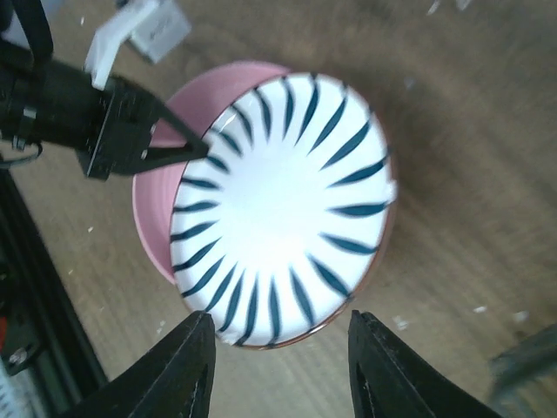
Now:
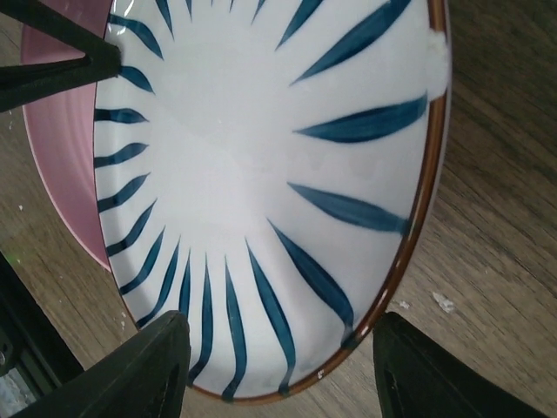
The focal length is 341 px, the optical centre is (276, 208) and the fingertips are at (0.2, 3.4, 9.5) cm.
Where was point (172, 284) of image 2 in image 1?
[225, 291]
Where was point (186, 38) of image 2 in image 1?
[261, 152]
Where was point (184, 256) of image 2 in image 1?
[238, 274]
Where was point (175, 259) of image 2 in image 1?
[230, 276]
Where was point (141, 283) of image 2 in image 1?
[198, 291]
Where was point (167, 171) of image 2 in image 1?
[227, 225]
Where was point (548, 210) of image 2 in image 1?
[457, 272]
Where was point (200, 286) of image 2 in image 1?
[249, 291]
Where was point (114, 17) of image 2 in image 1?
[212, 129]
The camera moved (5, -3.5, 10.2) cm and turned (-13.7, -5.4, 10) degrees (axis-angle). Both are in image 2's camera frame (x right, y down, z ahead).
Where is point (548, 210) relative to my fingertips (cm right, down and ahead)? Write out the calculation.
Same point in image 1: (457, 272)
Lens distortion: small
Corrected for the turn = (457, 272) rotated by (13.7, 5.4, -10) degrees = (501, 154)
Shift in y = 154 - 210 = -56 px
Pixels from centre = 154 - 208 = -54 px
Depth = (focal length · move down - pixels from centre · move ahead) / shift = (341 · (-3.5) - (-54) · 10.2) / (-56) = (-1193.5 - (-550.8)) / (-56) = -642.7 / (-56) = 11.5 cm
Right of the camera = (x - centre x) · depth / focal length = (548 - 276) · 11.5 / 341 = 9.2 cm
Down from the camera = (y - centre y) · depth / focal length = (210 - 208) · 11.5 / 341 = 0.1 cm
Offset = (right, down, depth) - fingertips = (9.2, 0.1, 11.5) - (0.2, 3.4, 9.5) = (9.0, -3.3, 2.0) cm
Between the fingers? no
